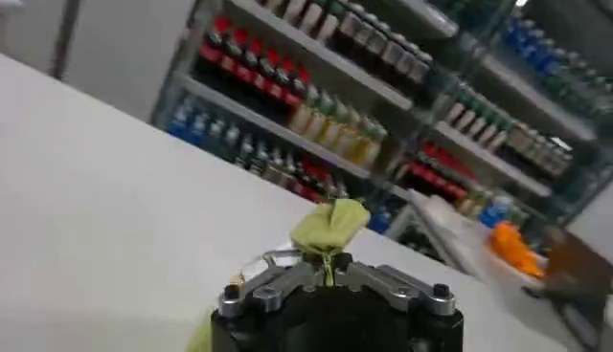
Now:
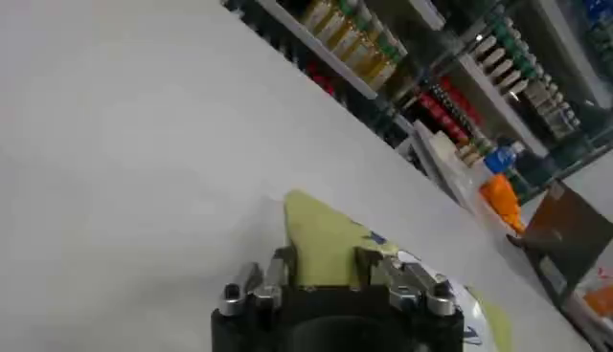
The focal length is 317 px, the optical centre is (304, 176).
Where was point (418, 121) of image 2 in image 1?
[411, 190]
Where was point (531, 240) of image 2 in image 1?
[550, 288]
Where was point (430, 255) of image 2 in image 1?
hidden
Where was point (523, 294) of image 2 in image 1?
out of view
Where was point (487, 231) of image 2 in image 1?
[487, 292]
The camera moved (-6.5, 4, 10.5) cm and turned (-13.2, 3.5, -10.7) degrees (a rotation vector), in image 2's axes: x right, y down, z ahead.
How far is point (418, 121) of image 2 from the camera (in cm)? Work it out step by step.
Match in image 1: (411, 190)
Lens distortion: small
Corrected for the turn = (411, 190) rotated by (13.2, -3.5, 10.7) degrees = (393, 135)
Shift in x = 393 - 418 = -25 px
Pixels from centre = 393 - 304 = 89 px
Depth = (focal length * move right - pixels from centre * move ahead) / shift = (317 * (-6.5) - 89 * 10.5) / (-25) = (-2060.5 - 934.5) / (-25) = -2995 / (-25) = 119.8 cm
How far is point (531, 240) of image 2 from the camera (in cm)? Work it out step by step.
Match in image 1: (550, 288)
Lens distortion: small
Corrected for the turn = (550, 288) rotated by (13.2, -3.5, 10.7) degrees = (490, 245)
Shift in x = 490 - 531 = -41 px
Pixels from centre = 490 - 304 = 186 px
Depth = (focal length * move right - pixels from centre * move ahead) / shift = (317 * (-6.5) - 186 * 10.5) / (-41) = (-2060.5 - 1953) / (-41) = -4013.5 / (-41) = 97.9 cm
